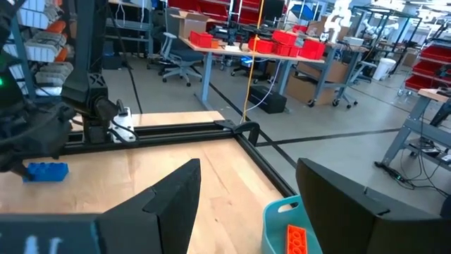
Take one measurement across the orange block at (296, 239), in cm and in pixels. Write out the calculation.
Real size ≈ 3.3 cm
Endpoints: (286, 239), (306, 239)
Size in pixels = 306 - 286 = 20 px
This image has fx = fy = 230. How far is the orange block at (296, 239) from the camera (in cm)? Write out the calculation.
Depth = focal length · real size / size in pixels = 230 · 3.3 / 20 = 38.0 cm
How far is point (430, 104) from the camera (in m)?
2.18
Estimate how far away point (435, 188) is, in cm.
212.0
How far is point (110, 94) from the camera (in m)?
2.74
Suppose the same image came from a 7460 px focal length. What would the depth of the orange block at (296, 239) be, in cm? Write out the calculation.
Depth = focal length · real size / size in pixels = 7460 · 3.3 / 20 = 1230.9 cm
